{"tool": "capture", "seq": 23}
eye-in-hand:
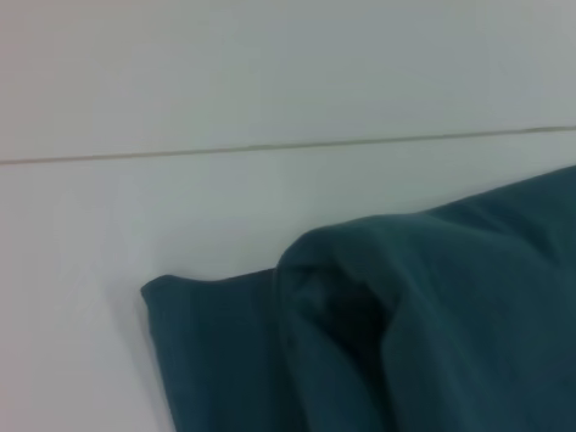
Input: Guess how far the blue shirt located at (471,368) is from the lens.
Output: 26.3 cm
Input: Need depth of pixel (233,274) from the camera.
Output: 28.1 cm
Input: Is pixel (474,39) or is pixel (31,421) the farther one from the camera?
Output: pixel (474,39)
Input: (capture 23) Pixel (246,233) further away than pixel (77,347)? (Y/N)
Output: Y
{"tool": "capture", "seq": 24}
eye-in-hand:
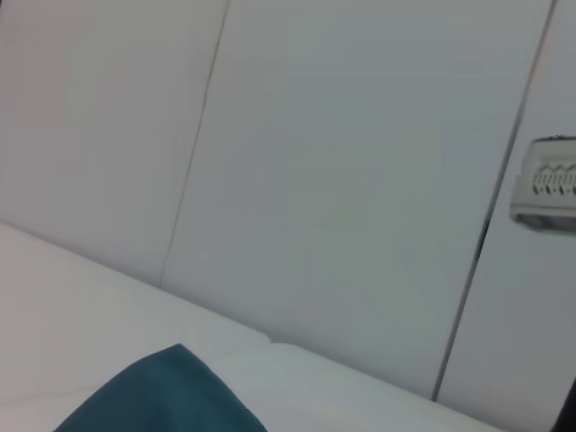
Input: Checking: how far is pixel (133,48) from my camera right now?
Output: 99.4 cm
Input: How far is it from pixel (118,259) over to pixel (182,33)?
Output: 31.0 cm
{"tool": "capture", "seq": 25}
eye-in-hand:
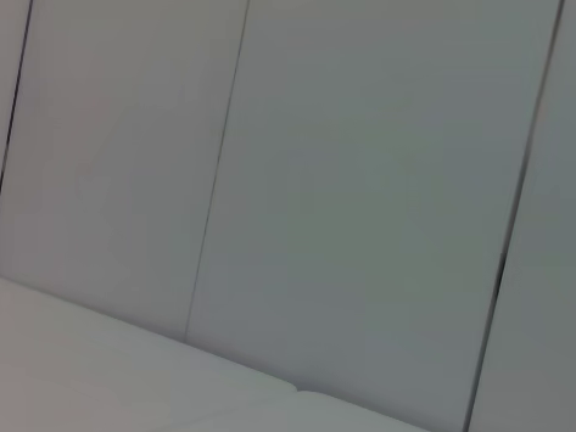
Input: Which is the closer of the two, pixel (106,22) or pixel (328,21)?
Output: pixel (328,21)
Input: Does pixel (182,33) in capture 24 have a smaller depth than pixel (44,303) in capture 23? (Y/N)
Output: N
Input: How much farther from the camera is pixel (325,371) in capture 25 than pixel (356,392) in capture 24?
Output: 12.8 cm
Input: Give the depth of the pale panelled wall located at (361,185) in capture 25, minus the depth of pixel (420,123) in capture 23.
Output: 50.4 cm
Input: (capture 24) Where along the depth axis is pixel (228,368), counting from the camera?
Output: 71.8 cm
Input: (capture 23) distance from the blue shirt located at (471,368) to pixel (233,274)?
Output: 9.3 cm
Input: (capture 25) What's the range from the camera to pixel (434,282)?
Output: 81.2 cm
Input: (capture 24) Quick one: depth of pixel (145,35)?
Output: 98.5 cm
